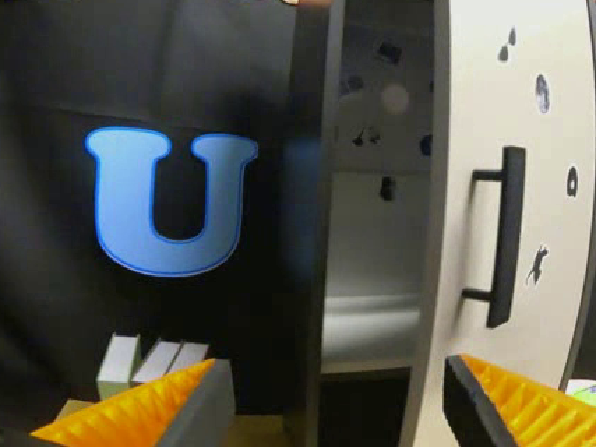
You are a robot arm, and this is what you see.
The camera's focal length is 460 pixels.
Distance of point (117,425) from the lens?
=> 10.2 cm.
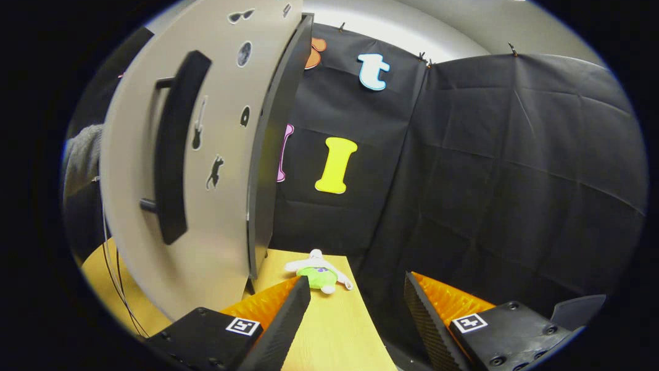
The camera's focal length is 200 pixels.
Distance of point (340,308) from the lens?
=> 52.5 cm.
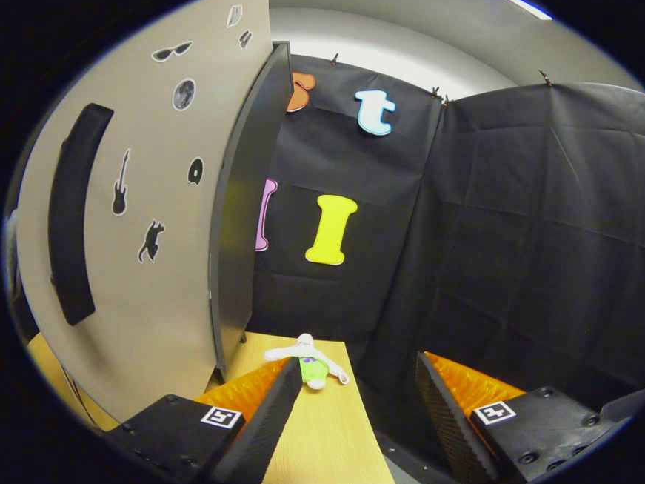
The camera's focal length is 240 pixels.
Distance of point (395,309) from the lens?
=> 96.7 cm.
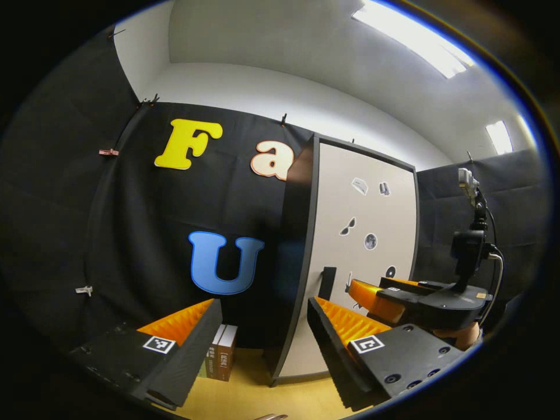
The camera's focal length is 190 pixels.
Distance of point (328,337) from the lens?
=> 8.3 cm.
